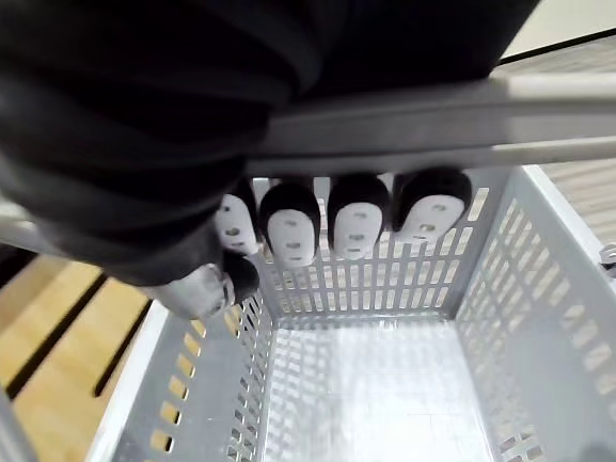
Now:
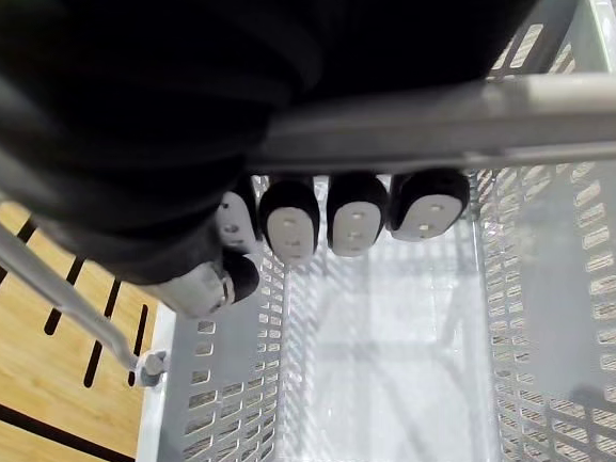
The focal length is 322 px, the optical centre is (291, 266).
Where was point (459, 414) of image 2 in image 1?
out of view
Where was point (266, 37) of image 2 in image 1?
on the gripper
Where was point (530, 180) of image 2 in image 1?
out of view
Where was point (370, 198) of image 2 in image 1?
on the gripper
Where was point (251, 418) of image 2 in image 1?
out of view
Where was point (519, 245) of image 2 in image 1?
out of view
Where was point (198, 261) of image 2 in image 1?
on the gripper
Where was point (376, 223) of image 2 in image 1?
on the gripper
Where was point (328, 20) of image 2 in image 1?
on the gripper
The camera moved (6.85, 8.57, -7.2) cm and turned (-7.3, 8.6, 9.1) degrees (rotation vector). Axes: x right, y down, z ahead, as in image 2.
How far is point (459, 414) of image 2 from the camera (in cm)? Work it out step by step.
Same point in image 1: out of view, so can't triangulate
Depth ≈ 30.9 cm
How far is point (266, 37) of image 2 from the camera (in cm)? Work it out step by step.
Same point in image 1: it moves with the camera, so can't triangulate
Depth ≈ 4.5 cm
